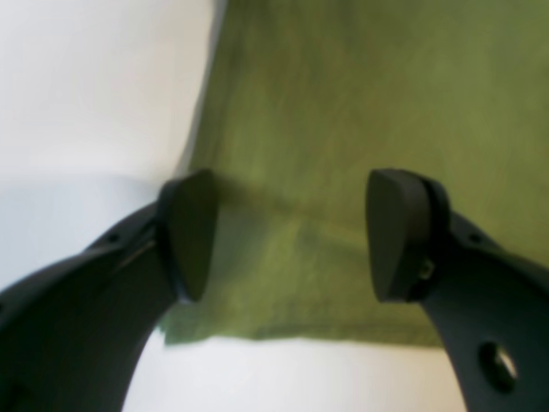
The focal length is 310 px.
Input: Can you tell me which is farther away, point (x=534, y=328) or point (x=401, y=373)? Reply in plain English.
Output: Point (x=401, y=373) sits farther back.
Input: Straight-line distance, point (x=245, y=335) to point (x=318, y=154)? Reply in plain English.
Output: I'd say 0.097 m.
Input: Camera distance of point (x=245, y=335)? Reply in plain English.
Output: Approximately 0.144 m.
